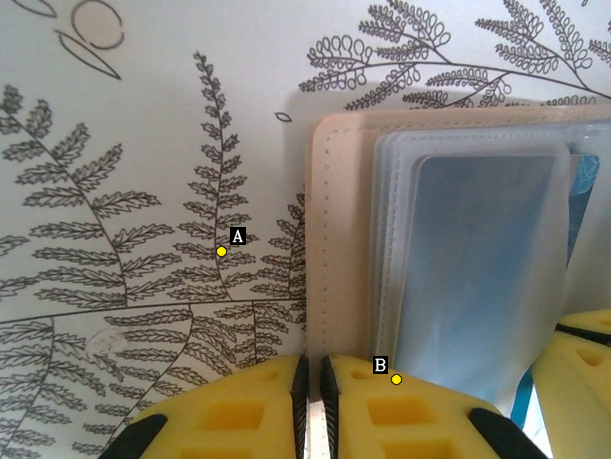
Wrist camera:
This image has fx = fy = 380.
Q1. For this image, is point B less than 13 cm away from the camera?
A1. Yes

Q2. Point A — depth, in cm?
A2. 8 cm

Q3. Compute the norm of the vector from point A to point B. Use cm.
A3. 4 cm

